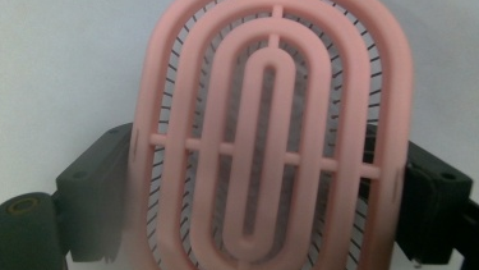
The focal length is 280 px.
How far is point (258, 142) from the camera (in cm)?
7.1
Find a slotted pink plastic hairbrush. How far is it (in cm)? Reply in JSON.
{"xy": [277, 69], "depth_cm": 6.8}
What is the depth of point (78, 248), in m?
0.065
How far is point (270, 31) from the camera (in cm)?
7.0
